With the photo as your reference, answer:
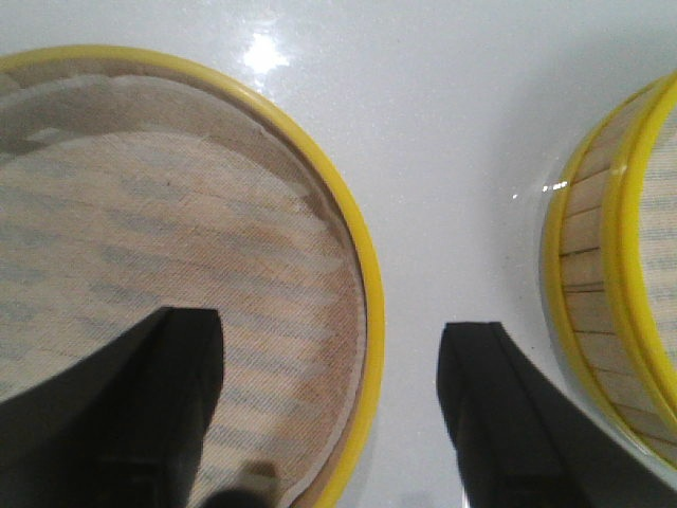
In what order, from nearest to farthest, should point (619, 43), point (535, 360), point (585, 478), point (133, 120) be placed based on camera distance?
point (585, 478) → point (133, 120) → point (535, 360) → point (619, 43)

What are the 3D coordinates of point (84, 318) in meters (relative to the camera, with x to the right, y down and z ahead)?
(-0.111, 0.038, 0.227)

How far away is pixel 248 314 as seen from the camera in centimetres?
22.6

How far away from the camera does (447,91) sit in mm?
285

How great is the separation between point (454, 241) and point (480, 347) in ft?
0.571

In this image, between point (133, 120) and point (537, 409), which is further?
point (133, 120)

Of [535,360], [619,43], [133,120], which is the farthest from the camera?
[619,43]

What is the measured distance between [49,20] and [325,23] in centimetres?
14.6

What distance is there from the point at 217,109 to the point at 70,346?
12.0 cm

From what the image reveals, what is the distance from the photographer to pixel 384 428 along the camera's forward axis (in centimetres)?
25.0

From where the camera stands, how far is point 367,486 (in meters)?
0.245

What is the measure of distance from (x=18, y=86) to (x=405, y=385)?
21.8 centimetres

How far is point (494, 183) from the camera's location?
0.278 meters

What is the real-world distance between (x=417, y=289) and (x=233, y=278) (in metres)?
0.094

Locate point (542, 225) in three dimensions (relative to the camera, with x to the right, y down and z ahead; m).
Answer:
(0.107, -0.002, 0.275)

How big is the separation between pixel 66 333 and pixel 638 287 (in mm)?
236

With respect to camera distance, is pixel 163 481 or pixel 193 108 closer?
pixel 163 481

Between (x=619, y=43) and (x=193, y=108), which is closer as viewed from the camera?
(x=193, y=108)

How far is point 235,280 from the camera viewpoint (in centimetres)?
22.9

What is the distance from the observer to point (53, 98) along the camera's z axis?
0.227 m

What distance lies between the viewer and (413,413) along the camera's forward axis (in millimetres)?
253

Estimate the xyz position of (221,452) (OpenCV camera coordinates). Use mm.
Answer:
(-49, 92, 216)

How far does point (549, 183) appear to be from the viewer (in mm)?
279
